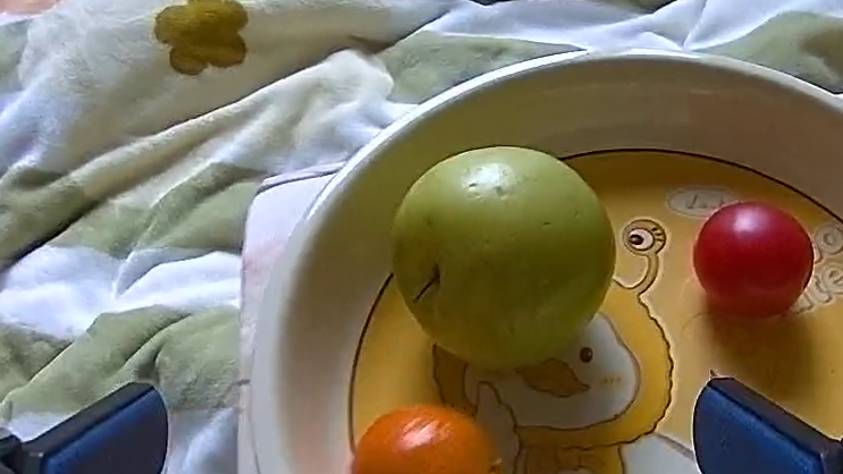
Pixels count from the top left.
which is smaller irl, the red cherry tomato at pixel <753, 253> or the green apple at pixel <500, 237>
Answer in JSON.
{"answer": "red cherry tomato"}
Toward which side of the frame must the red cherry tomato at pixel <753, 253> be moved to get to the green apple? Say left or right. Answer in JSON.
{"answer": "left"}
